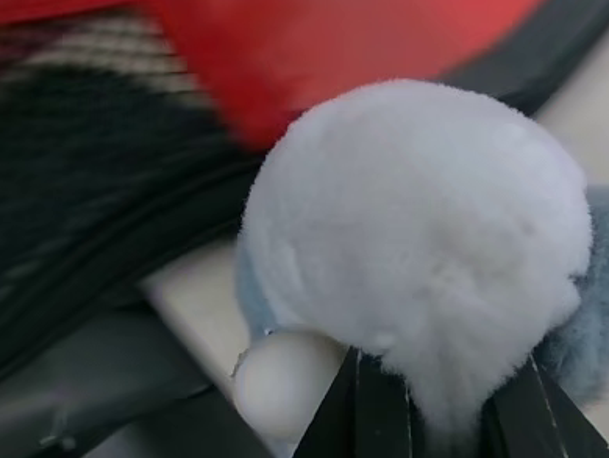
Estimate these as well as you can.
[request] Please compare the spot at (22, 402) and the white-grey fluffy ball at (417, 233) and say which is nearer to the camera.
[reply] The white-grey fluffy ball at (417, 233) is nearer the lens.
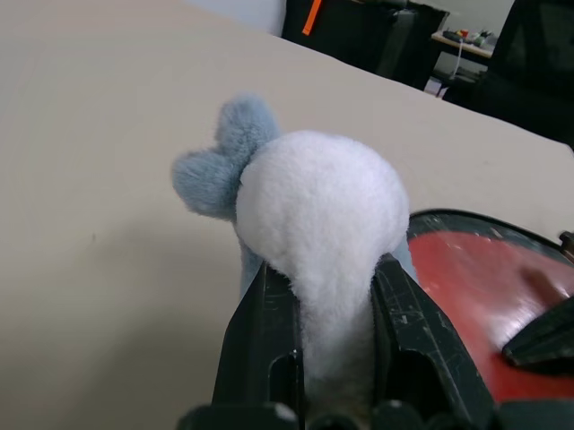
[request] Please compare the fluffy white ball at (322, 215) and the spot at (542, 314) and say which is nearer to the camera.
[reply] The fluffy white ball at (322, 215) is nearer the lens.
